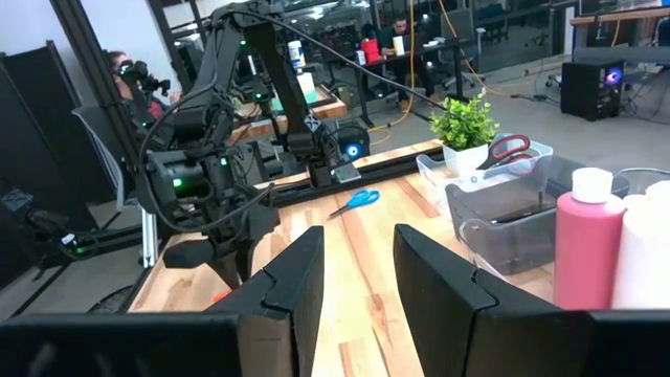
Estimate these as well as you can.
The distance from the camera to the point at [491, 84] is 15.3 feet.
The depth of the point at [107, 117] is 2.2 feet.
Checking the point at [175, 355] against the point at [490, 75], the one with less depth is the point at [175, 355].
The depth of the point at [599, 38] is 10.6 feet.
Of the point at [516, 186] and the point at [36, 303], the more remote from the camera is the point at [36, 303].
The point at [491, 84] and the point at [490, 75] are 0.4 feet apart.
